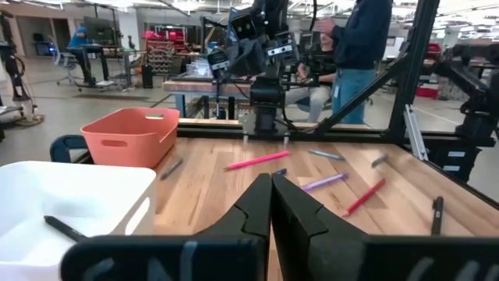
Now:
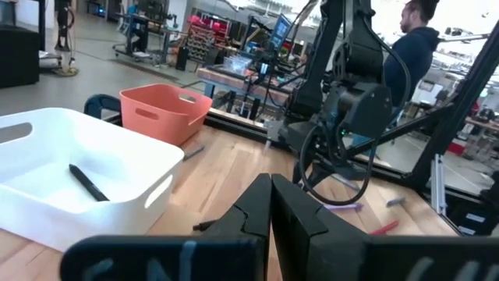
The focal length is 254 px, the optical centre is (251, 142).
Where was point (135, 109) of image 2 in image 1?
[101, 142]
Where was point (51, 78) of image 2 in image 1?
[16, 131]
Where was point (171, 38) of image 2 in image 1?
[131, 59]
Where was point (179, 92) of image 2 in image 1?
[145, 112]
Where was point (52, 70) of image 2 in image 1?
[16, 123]
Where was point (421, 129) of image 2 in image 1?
[390, 84]
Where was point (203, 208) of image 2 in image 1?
[191, 220]
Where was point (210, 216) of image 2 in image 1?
[200, 226]
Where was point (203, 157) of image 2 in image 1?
[184, 169]
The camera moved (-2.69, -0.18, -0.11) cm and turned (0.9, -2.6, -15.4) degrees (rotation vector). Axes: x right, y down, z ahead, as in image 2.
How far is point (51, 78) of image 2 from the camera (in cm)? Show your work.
Same point in image 1: (16, 131)
Lens distortion: small
Without the rotation = (16, 131) rotated by (-0.9, 2.6, 15.4) degrees = (47, 77)
Disparity in x = 47 − 51 = -4 px, too small to triangulate
Estimated depth ≈ 310.4 cm
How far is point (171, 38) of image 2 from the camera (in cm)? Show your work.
Same point in image 1: (131, 59)
Lens distortion: small
Without the rotation = (131, 59) rotated by (-0.9, 2.6, 15.4) degrees = (170, 38)
Disparity in x = 170 − 171 = -1 px, too small to triangulate
Estimated depth ≈ 474.0 cm
